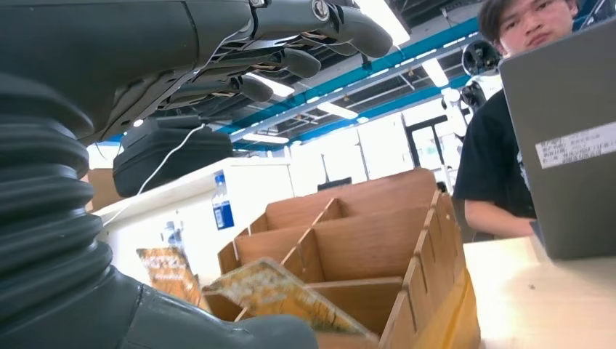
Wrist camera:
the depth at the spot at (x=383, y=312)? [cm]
15.9 cm
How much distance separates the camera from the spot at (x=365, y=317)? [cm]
16.5 cm
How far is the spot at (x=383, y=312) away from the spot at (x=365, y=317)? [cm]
1.2 cm
